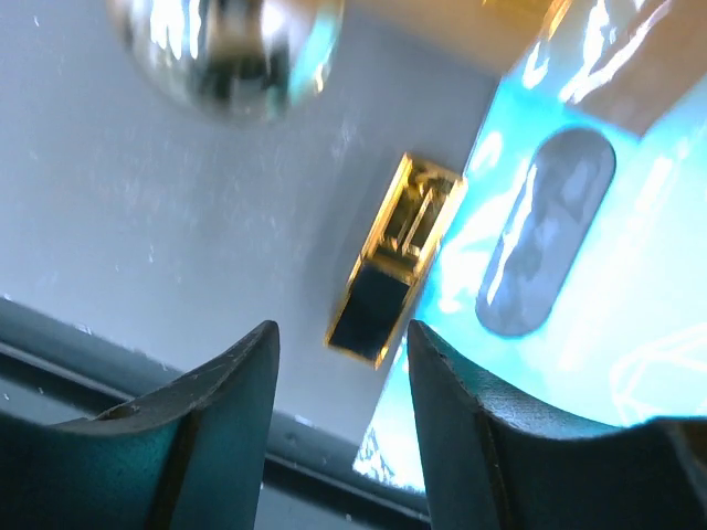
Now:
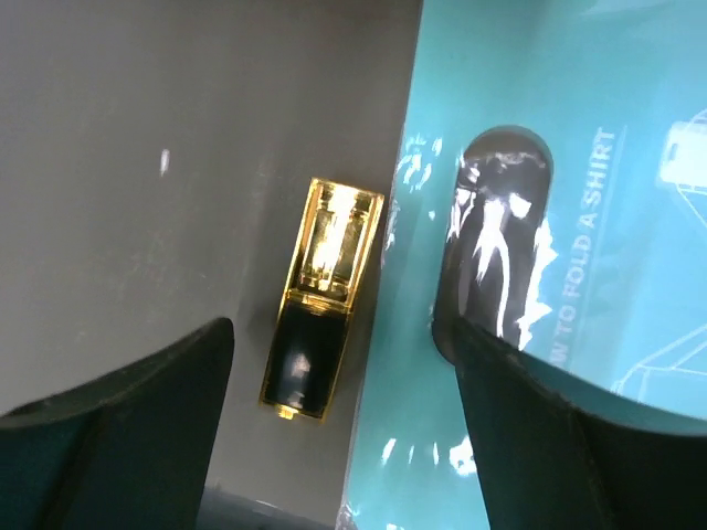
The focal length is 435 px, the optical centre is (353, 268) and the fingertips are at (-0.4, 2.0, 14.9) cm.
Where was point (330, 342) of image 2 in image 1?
[394, 301]
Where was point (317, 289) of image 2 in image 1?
[391, 253]
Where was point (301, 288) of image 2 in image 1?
[378, 250]
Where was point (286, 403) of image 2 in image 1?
[347, 346]
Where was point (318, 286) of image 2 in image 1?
[393, 250]
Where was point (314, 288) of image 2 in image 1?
[389, 251]
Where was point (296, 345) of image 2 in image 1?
[365, 299]
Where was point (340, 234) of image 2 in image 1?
[420, 208]
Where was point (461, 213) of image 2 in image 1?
[524, 202]
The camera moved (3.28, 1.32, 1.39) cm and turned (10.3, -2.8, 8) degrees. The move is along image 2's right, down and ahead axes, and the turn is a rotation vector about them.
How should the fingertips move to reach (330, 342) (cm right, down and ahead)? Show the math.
Match in image 1: (394, 301)
Lens distortion: small
Corrected for the turn = (394, 301) rotated by (-10.3, 2.8, -8) degrees = (427, 374)
Disparity in x = 427 - 330 = 97 px
Pixels from centre = 427 - 353 = 74 px
Depth = (focal length · move right - pixels from centre · move ahead) / disparity = (435 · 3.28 - 74 · 1.39) / 97 = (1426.8 - 102.86) / 97 = 1323.94 / 97 = 13.6 cm
Right of the camera = (x - centre x) · depth / focal length = (330 - 353) · 13.6 / 435 = -0.7 cm
Down from the camera = (y - centre y) · depth / focal length = (342 - 268) · 13.6 / 435 = 2.3 cm
Offset = (right, down, depth) - fingertips = (-0.7, 2.3, 13.6) - (-0.4, 2.0, 14.9) = (-0.3, 0.3, -1.3) cm
Between the fingers? yes
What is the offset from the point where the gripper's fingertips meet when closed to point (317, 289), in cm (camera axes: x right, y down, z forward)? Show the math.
Match in image 1: (391, 253)
Lens distortion: small
Corrected for the turn = (391, 253) rotated by (-10.3, 2.8, -8) degrees = (416, 325)
Disparity in x = 416 - 317 = 99 px
Pixels from centre = 416 - 353 = 63 px
Depth = (focal length · move right - pixels from centre · move ahead) / disparity = (435 · 3.28 - 63 · 1.39) / 99 = (1426.8 - 87.57) / 99 = 1339.23 / 99 = 13.5 cm
Right of the camera = (x - centre x) · depth / focal length = (317 - 353) · 13.5 / 435 = -1.1 cm
Down from the camera = (y - centre y) · depth / focal length = (289 - 268) · 13.5 / 435 = 0.7 cm
Offset = (right, down, depth) - fingertips = (-1.1, 0.7, 13.5) - (-0.4, 2.0, 14.9) = (-0.7, -1.3, -1.4) cm
Between the fingers? no
